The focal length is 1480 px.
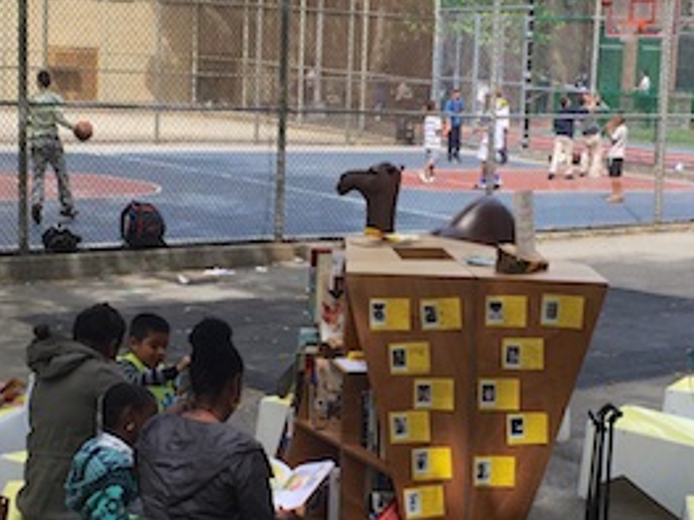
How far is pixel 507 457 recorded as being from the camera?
5.91 meters

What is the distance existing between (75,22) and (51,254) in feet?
75.7

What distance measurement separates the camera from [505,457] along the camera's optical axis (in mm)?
5914

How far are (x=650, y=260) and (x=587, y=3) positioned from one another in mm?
14412

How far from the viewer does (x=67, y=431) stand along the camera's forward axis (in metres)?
5.75

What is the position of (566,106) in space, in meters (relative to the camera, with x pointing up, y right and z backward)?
(3.13, 4.50, -30.55)

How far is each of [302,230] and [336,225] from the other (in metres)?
0.82

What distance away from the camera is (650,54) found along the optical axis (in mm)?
39384

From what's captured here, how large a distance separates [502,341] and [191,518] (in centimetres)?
166

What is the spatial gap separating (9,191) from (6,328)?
10765 millimetres

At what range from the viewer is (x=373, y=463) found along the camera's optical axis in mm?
5917

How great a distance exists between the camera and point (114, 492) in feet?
16.9

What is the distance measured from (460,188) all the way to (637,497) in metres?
17.8

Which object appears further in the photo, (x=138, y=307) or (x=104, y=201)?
(x=104, y=201)

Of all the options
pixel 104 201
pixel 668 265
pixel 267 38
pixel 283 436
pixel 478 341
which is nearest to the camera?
pixel 478 341

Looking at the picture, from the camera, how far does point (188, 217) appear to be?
1872cm

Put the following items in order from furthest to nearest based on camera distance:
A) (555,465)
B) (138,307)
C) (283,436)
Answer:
1. (138,307)
2. (555,465)
3. (283,436)

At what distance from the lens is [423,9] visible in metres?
35.2

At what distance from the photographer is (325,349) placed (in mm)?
6447

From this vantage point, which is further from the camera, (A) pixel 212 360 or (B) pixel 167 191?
(B) pixel 167 191

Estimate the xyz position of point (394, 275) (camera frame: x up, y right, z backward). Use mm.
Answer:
(-61, 181, -5651)

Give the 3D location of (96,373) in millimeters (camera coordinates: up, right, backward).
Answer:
(-446, -981, -5828)

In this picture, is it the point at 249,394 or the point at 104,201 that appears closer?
the point at 249,394
